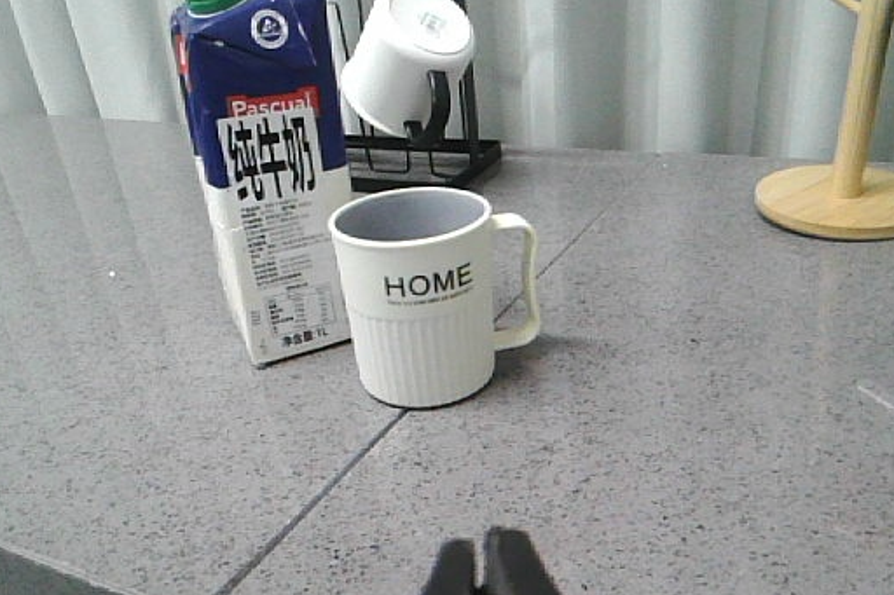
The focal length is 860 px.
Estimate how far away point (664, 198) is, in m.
0.710
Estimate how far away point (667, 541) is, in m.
0.355
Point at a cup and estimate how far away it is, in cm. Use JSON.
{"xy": [416, 246], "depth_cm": 40.4}
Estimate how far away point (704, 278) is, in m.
0.570
